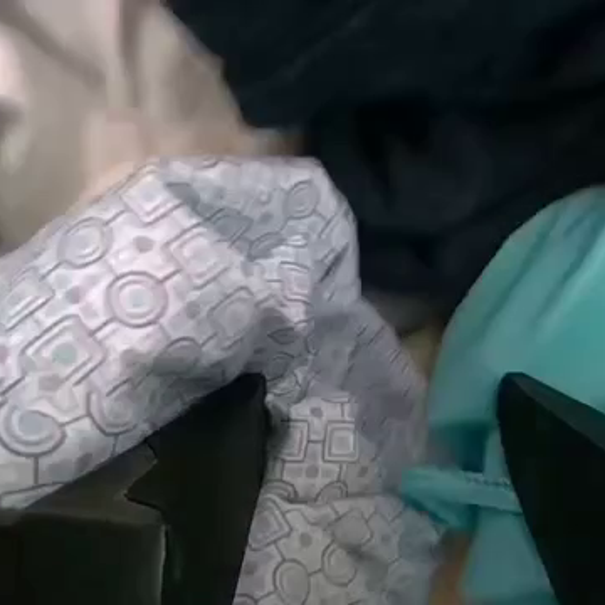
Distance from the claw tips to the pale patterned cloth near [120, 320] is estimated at 5 cm.
